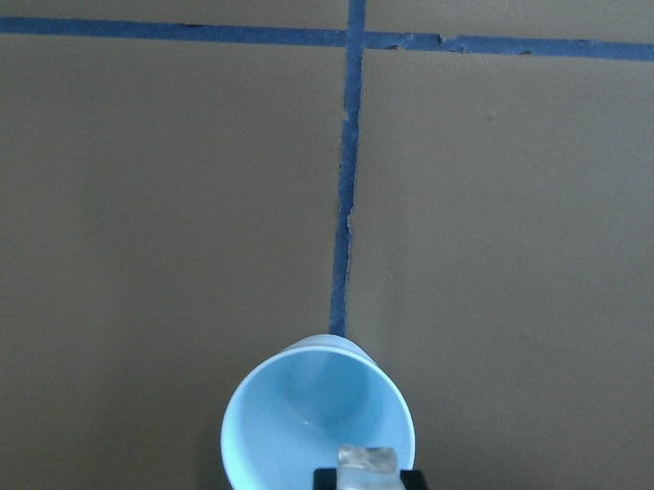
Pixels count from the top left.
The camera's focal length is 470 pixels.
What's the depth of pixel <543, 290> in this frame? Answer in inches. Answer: 10.5 inches from the camera.
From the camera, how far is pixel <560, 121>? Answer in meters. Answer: Maybe 0.266 meters.
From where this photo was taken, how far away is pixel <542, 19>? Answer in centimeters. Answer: Somewhere near 26.6 centimeters.
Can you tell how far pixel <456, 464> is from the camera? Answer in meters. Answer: It's about 0.268 meters away.
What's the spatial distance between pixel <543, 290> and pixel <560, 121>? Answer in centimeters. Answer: It's about 9.6 centimeters.
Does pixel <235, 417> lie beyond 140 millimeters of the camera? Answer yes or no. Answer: yes
